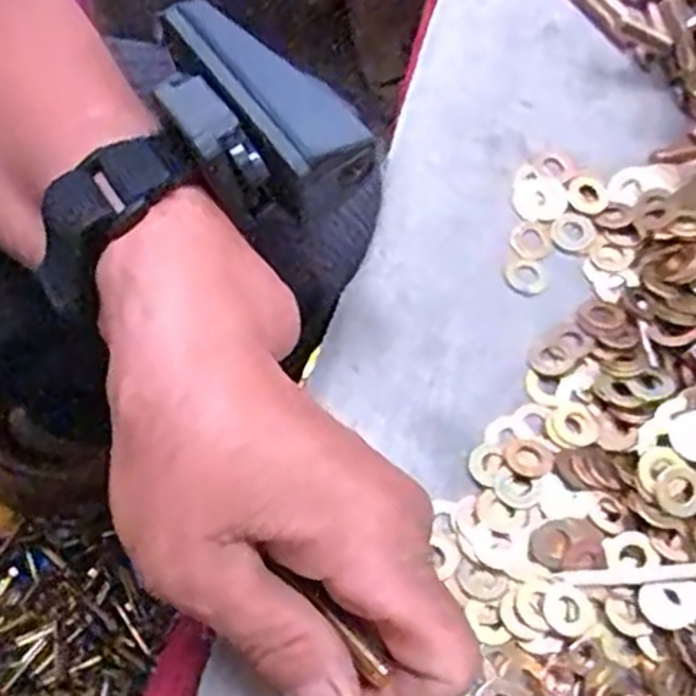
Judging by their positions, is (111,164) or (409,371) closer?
(111,164)

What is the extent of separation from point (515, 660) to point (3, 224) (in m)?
0.213

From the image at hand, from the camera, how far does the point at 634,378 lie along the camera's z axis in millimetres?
304

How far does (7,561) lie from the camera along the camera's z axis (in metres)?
0.650

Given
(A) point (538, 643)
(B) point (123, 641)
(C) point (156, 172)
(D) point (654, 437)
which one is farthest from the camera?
(B) point (123, 641)

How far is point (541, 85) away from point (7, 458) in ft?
1.519

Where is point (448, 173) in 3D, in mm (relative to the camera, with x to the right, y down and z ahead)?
(39, -68, 339)

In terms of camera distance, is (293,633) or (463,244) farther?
(463,244)

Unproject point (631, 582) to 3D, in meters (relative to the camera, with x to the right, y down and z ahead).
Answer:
(0.092, 0.076, 0.274)

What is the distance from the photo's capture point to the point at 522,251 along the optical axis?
33.2 centimetres

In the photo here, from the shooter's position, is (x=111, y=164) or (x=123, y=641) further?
(x=123, y=641)

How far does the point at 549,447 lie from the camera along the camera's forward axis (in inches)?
11.57

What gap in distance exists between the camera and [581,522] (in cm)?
27.9

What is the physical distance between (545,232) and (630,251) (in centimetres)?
3.2

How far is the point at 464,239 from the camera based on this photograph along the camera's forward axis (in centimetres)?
33.1

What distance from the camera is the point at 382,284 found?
31.6cm

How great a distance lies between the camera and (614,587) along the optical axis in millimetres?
274

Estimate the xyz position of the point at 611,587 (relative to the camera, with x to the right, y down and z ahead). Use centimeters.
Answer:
(8.5, 7.8, 27.4)

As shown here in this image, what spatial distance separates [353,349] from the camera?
306 mm

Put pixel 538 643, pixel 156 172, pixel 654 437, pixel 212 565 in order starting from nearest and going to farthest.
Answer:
pixel 212 565
pixel 156 172
pixel 538 643
pixel 654 437

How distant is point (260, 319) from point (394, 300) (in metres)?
0.089

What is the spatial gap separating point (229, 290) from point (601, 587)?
0.153 metres

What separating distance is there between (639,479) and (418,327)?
9.2 cm
